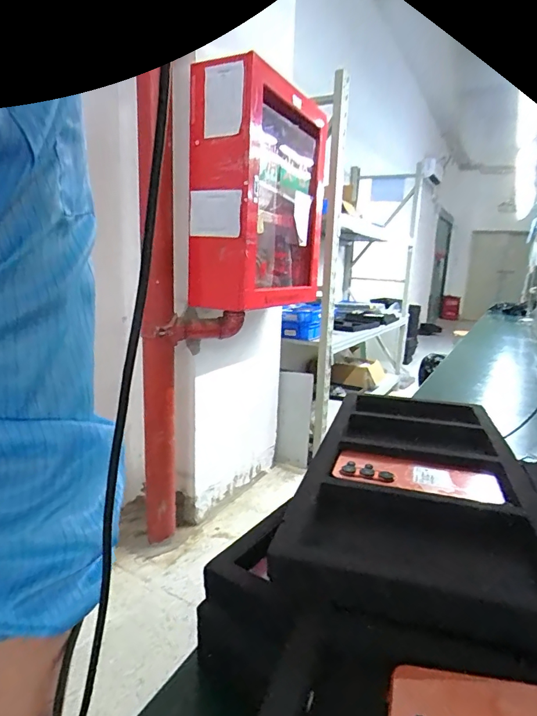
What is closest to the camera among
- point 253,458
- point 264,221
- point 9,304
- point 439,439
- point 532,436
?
point 9,304

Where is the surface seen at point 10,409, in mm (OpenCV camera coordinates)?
(-146, 29, 249)

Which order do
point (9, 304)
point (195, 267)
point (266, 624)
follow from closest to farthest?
point (9, 304) → point (266, 624) → point (195, 267)

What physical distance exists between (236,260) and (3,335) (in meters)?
1.271

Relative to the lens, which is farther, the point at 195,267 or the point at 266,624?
the point at 195,267

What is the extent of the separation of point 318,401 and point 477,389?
2.896ft

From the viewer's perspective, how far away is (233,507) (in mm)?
1942

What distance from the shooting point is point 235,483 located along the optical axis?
6.877 feet

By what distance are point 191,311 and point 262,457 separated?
0.985 m

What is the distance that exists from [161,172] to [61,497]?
58.39 inches

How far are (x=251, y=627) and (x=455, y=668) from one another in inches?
6.36

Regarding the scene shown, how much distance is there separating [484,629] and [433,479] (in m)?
0.197

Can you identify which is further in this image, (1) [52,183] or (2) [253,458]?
(2) [253,458]

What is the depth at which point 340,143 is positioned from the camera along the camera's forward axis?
209.9cm

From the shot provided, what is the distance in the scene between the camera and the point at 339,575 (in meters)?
0.325

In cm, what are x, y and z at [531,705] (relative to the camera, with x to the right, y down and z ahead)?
(14.9, 19.7, 25.0)

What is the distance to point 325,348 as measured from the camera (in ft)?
7.541

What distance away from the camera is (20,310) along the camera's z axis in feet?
0.787

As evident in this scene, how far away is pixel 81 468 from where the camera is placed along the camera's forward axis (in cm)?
27.1

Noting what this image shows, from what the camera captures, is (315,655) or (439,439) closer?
(315,655)

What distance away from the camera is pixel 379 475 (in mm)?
482

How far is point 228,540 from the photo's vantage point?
174.2cm

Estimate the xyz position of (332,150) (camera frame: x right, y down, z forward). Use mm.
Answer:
(300, -972, 2064)
